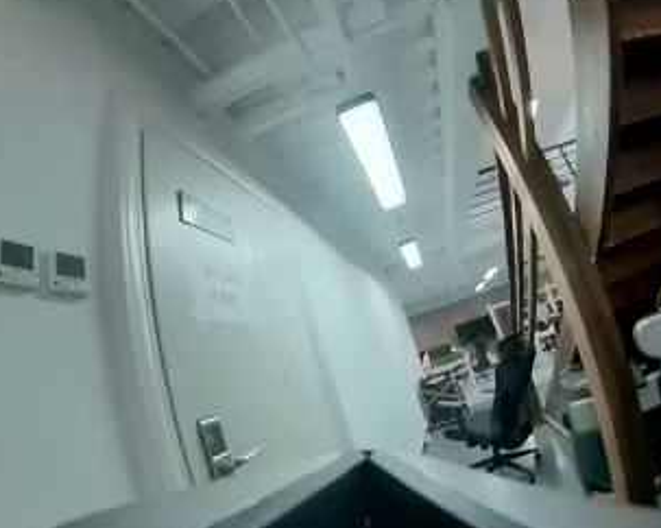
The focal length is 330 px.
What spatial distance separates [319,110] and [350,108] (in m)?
0.45

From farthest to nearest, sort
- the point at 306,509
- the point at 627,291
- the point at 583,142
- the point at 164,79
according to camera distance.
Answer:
the point at 627,291 → the point at 164,79 → the point at 583,142 → the point at 306,509

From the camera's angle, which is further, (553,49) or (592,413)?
(553,49)

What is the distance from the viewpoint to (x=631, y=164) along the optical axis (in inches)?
35.62

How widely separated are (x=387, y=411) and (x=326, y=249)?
4.161 feet

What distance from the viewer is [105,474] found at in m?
0.46

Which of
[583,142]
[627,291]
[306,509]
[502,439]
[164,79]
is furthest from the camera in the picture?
[502,439]

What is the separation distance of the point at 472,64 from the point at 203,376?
5.542ft

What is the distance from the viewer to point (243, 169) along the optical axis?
4.986ft

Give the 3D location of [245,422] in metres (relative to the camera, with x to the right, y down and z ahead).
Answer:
(-0.251, 0.447, 0.872)

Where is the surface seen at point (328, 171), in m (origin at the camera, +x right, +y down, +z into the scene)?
(-0.021, -0.671, 2.365)

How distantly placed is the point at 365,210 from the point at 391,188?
0.96 metres

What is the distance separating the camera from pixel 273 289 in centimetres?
136.4

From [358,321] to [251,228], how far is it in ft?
4.36

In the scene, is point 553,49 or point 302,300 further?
point 553,49

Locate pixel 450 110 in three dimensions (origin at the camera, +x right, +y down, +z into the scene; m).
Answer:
(0.667, -0.899, 1.747)

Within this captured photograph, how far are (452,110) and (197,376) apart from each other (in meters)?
1.79

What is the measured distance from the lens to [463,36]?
3.996ft

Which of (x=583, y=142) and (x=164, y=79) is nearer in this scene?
(x=583, y=142)

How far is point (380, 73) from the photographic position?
5.314 ft

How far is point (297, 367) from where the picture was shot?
1.28 meters

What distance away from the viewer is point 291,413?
1100 millimetres

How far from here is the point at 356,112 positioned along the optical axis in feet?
4.62
